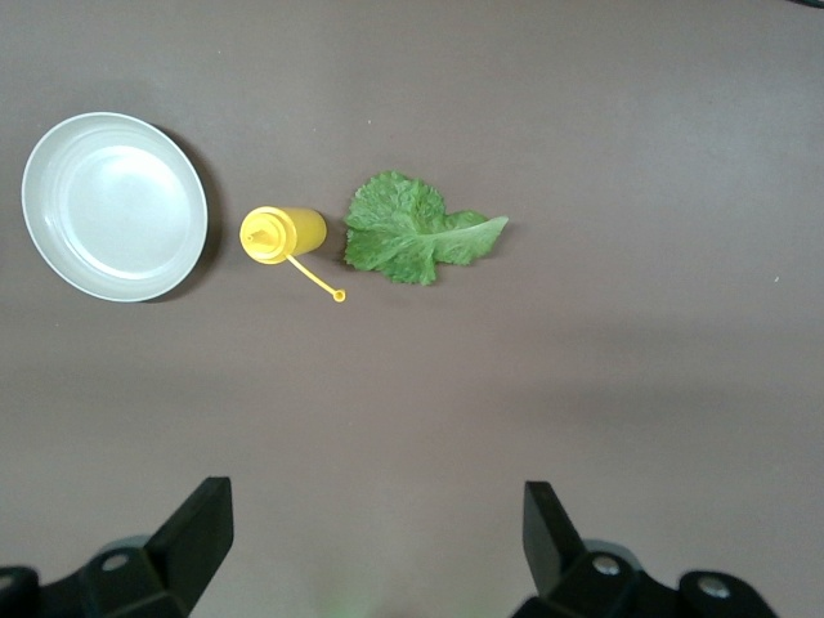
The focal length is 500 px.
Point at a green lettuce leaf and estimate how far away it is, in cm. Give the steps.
Pixel: (402, 232)
Edges: (350, 208), (472, 260)
Apparent size = √((472 − 350)² + (260 − 208)²) = 133 px
Real size ≈ 14.1 cm
Distance = focal length × real size / apparent size = 500 × 14.1 / 133 = 53.0 cm
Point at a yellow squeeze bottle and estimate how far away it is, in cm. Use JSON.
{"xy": [276, 234], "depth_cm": 40.1}
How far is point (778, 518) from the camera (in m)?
0.607
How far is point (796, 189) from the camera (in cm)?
52.8
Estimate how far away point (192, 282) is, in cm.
56.7
